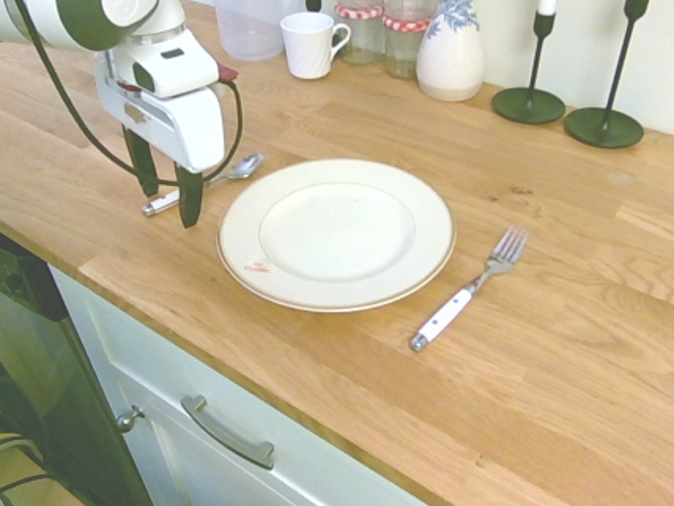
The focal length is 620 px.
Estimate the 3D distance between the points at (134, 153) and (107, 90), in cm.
7.5
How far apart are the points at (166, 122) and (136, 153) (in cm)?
12.5
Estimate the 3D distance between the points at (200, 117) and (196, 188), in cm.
10.6
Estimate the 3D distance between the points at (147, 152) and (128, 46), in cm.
17.0
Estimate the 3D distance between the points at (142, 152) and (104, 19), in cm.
25.3
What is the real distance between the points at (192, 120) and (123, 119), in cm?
14.3
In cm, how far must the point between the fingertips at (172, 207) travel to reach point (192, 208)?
5.7
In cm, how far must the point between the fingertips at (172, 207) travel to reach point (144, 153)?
6.9
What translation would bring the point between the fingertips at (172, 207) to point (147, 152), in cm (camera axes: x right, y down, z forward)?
-2.6, -6.3, -0.9
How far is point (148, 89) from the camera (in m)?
0.56
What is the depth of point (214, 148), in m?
0.60
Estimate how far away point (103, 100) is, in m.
0.69
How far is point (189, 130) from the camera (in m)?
0.57
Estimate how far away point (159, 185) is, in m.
0.74
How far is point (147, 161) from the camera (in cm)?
71.5
